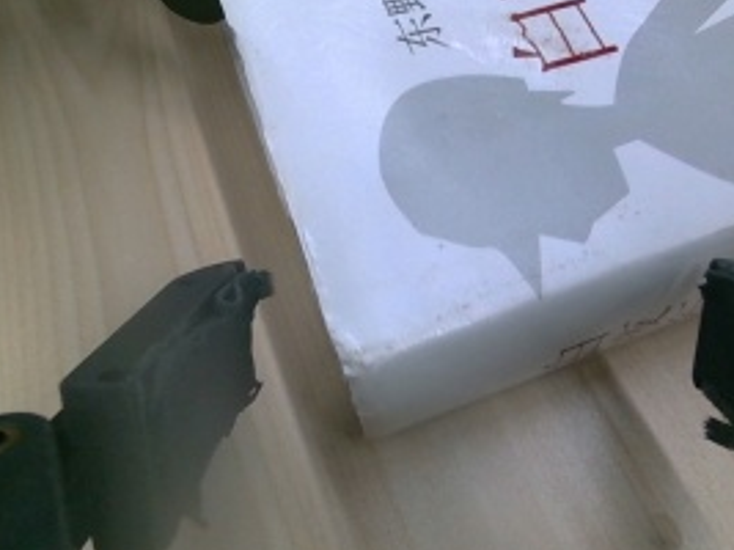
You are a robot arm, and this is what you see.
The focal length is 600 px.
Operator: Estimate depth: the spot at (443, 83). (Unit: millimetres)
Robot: 92 mm
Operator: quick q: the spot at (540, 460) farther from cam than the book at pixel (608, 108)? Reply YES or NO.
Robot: YES
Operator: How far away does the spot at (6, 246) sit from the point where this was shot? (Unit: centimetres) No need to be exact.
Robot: 15 cm
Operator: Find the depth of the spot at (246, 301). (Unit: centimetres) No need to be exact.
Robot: 9 cm
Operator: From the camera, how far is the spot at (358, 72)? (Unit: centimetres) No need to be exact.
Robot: 9 cm
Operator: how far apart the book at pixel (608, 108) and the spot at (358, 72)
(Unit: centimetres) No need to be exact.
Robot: 4 cm
